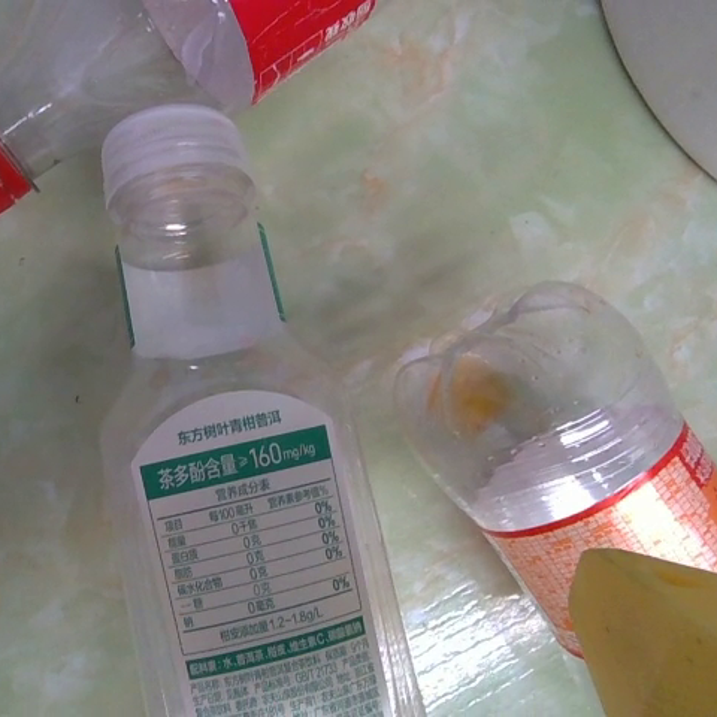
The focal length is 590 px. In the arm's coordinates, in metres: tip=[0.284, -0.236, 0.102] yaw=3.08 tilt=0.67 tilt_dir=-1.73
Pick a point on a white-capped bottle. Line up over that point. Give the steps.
White-capped bottle: pixel (259, 583)
Spot straight below the gripper: (270, 523)
Offset right in the picture ≈ -0.001 m
Offset up in the picture ≈ -0.012 m
Picture right, in the arm's axes = (cos(yaw), sin(yaw)) = (cos(3.08), sin(3.08)) = (-0.998, 0.062)
Picture up, in the arm's axes = (-sin(yaw), cos(yaw)) = (-0.062, -0.998)
Move = offset right · picture right + offset up · picture up = -0.001 · (-0.998, 0.062) + (-0.012) · (-0.062, -0.998) = (0.002, 0.012) m
Target = tip + move = (0.284, -0.236) + (0.002, 0.012) = (0.286, -0.224) m
Distance to move = √(0.002² + 0.012²) = 0.012 m
Lined up before moving (within 0.02 m)? 0.012 < 0.02, so yes
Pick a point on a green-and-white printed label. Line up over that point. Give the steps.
Green-and-white printed label: pixel (235, 474)
Spot straight below the gripper: (270, 523)
Offset right in the picture ≈ -0.007 m
Offset up in the picture ≈ 0.010 m
Picture right, in the arm's axes = (cos(yaw), sin(yaw)) = (cos(3.08), sin(3.08)) = (-0.998, 0.062)
Picture up, in the arm's axes = (-sin(yaw), cos(yaw)) = (-0.062, -0.998)
Move = offset right · picture right + offset up · picture up = -0.007 · (-0.998, 0.062) + 0.010 · (-0.062, -0.998) = (0.006, -0.010) m
Target = tip + move = (0.284, -0.236) + (0.006, -0.010) = (0.290, -0.246) m
Distance to move = √(0.006² + (-0.010)²) = 0.012 m
Lined up before moving (within 0.02 m)? 0.012 < 0.02, so yes
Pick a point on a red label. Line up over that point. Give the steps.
Red label: pixel (284, 30)
Spot straight below the gripper: (270, 523)
Offset right in the picture ≈ 0.002 m
Offset up in the picture ≈ 0.117 m
Picture right, in the arm's axes = (cos(yaw), sin(yaw)) = (cos(3.08), sin(3.08)) = (-0.998, 0.062)
Picture up, in the arm's axes = (-sin(yaw), cos(yaw)) = (-0.062, -0.998)
Move = offset right · picture right + offset up · picture up = 0.002 · (-0.998, 0.062) + 0.117 · (-0.062, -0.998) = (-0.009, -0.117) m
Target = tip + move = (0.284, -0.236) + (-0.009, -0.117) = (0.275, -0.353) m
Distance to move = √((-0.009)² + (-0.117)²) = 0.117 m
Lined up before moving (within 0.02 m)? 0.117 ≥ 0.02, so no
